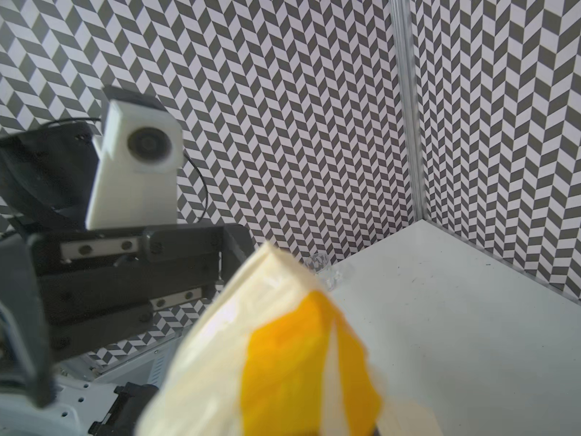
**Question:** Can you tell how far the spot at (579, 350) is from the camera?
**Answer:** approximately 333 mm

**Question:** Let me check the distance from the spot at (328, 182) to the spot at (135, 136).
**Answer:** approximately 589 mm

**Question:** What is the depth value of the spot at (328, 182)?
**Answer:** approximately 691 mm

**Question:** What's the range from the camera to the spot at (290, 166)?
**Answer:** approximately 650 mm

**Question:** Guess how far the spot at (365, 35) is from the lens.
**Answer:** approximately 563 mm

